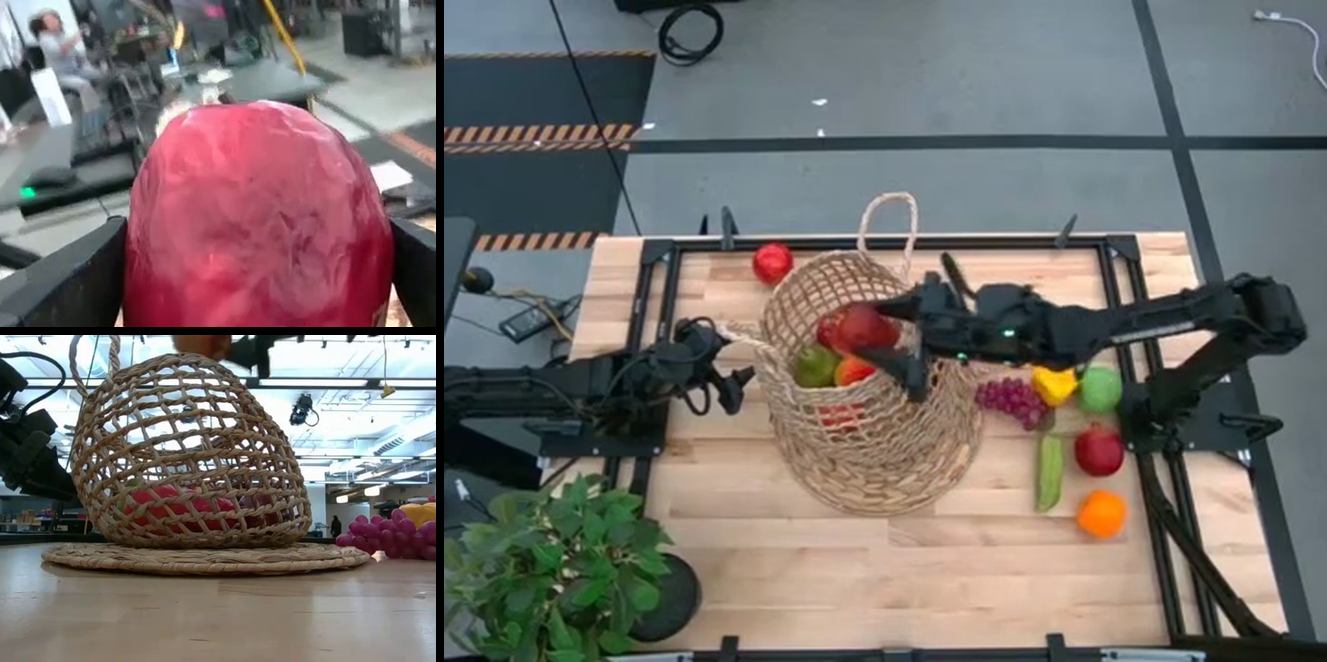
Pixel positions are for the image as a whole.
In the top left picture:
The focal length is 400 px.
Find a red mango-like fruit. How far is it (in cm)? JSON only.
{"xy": [257, 247], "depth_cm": 7.6}
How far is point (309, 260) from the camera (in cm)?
7.7
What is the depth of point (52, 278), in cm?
7.0
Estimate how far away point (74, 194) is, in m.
0.847
